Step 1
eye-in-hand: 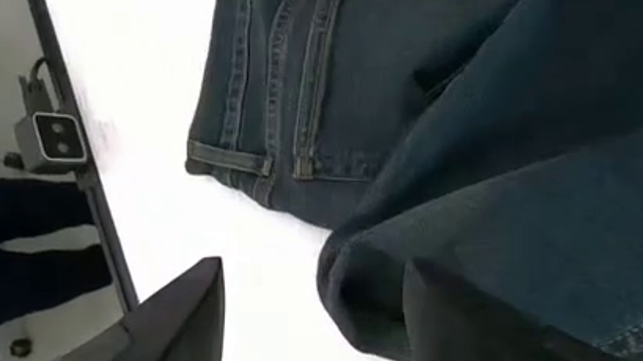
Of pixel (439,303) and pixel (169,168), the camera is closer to pixel (439,303).
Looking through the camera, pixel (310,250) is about 36cm away.
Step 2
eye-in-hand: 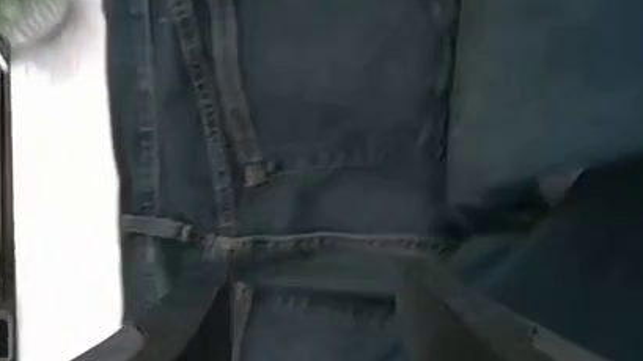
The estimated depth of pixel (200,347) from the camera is 7cm.
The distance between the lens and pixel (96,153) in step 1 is 43cm.
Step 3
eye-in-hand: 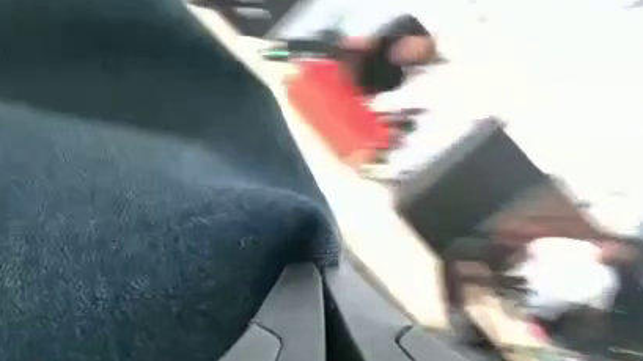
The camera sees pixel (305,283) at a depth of 9cm.
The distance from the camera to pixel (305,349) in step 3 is 7cm.
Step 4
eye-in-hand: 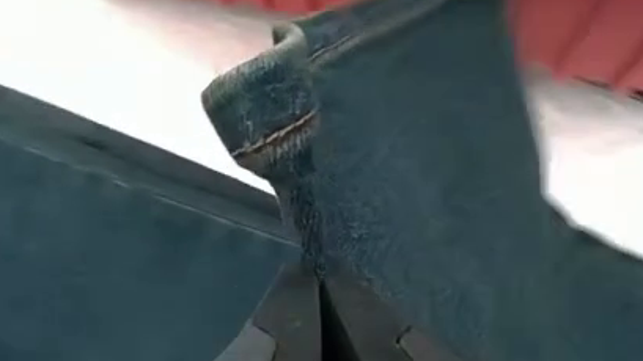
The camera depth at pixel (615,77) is 31cm.
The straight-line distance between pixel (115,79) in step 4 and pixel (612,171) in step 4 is 34cm.
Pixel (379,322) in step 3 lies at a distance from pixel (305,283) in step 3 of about 2cm.
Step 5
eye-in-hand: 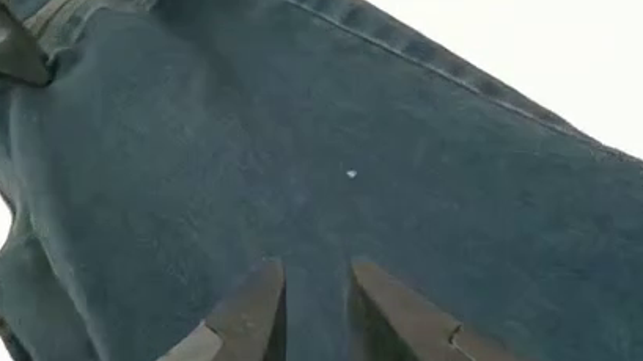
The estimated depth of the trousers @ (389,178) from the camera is 24cm.
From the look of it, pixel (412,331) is 7cm from the camera.
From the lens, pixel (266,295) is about 8cm away.
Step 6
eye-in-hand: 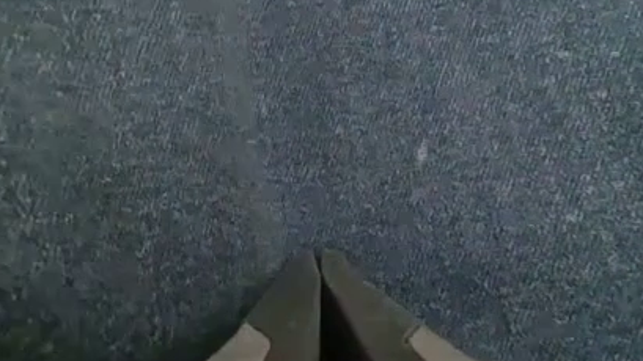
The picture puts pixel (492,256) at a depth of 12cm.
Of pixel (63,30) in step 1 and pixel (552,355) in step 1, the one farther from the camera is pixel (63,30) in step 1.
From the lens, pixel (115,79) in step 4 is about 38cm away.
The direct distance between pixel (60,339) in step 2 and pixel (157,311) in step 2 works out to 41cm.
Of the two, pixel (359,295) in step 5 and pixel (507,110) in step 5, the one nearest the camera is pixel (359,295) in step 5.
